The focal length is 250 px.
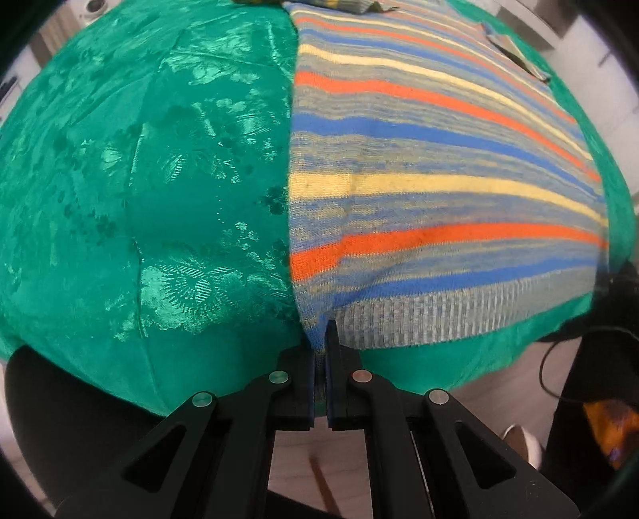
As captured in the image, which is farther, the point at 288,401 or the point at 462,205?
the point at 462,205

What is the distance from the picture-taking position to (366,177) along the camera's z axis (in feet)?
0.327

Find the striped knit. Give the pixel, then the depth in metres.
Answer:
(419, 192), 0.102 metres

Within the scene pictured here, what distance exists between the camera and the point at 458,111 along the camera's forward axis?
11.1cm

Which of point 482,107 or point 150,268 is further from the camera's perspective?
point 482,107

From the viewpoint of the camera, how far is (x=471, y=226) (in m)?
0.104

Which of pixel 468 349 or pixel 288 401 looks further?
pixel 468 349

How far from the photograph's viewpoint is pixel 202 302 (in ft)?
0.289

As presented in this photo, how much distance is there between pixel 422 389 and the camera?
0.097 meters

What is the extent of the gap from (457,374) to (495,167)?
118mm

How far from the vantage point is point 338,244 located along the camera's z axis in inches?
3.80

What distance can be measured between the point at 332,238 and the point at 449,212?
5.9cm

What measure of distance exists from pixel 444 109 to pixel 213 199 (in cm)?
13.5

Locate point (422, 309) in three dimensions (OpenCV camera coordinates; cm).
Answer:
(4.7, 2.0, 10.0)

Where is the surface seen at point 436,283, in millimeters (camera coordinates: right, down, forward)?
(54, 8, 101)

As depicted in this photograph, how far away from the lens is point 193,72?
0.317 ft

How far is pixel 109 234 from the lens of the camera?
0.082 metres

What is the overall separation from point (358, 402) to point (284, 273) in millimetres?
54
